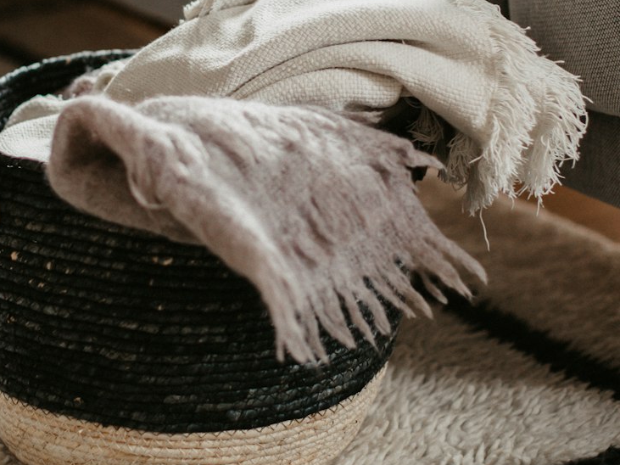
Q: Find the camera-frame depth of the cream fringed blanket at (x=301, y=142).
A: approximately 1.65 m
